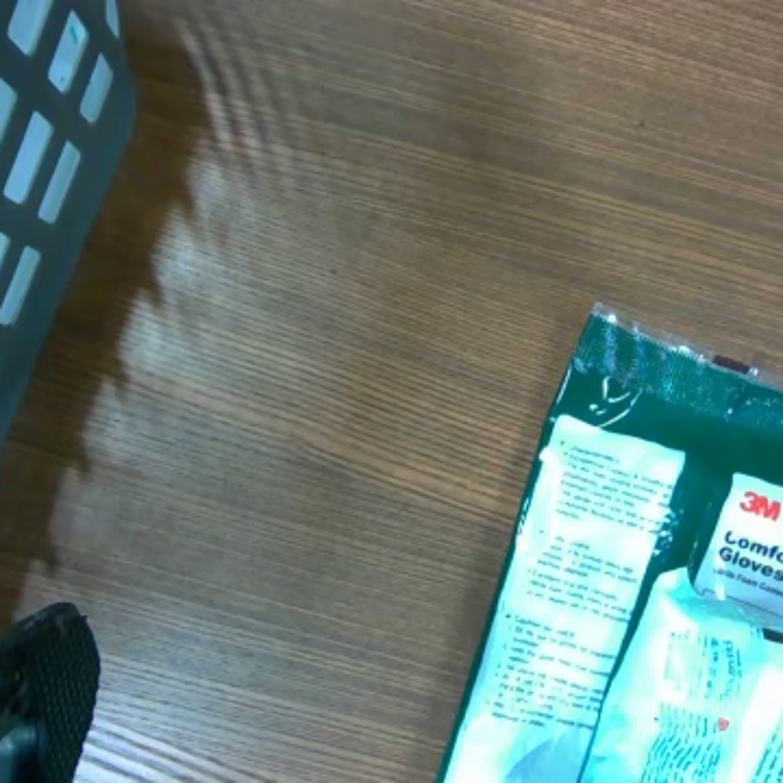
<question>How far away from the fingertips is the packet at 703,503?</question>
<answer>Around 19.9 cm</answer>
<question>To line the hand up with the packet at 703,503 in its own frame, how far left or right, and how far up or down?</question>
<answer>Right by 9.2 cm, down by 8.5 cm</answer>
